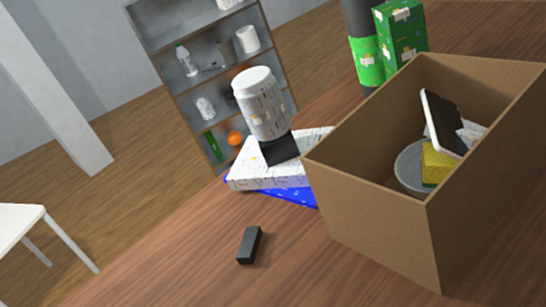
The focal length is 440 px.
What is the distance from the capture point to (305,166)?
0.613 metres

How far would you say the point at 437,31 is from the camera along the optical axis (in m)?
1.141

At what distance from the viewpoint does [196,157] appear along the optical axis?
2.751 metres

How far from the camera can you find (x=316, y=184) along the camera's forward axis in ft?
2.045

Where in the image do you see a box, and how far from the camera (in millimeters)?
[279,150], 822 millimeters

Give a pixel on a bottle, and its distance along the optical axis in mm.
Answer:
(362, 20), 866 mm

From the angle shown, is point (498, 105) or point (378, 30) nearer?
point (498, 105)

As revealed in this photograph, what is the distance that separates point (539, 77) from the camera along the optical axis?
576 mm

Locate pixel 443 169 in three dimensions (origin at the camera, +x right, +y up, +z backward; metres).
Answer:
(0.240, -0.023, -0.610)

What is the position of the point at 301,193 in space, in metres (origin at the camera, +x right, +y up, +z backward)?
(0.052, -0.074, -0.797)

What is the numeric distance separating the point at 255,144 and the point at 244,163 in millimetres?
61

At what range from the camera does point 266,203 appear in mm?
828

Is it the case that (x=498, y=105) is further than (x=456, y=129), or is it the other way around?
(x=498, y=105)

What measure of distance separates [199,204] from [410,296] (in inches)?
18.75

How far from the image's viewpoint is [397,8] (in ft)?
2.616

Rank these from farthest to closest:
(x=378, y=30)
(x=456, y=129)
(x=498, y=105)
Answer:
1. (x=378, y=30)
2. (x=498, y=105)
3. (x=456, y=129)

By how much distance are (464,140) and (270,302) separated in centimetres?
36.9

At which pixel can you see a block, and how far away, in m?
(249, 245), 0.728 m

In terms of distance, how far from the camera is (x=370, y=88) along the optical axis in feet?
3.152

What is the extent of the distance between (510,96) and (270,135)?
39.5cm

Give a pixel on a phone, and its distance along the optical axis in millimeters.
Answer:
(444,125), 630 millimeters
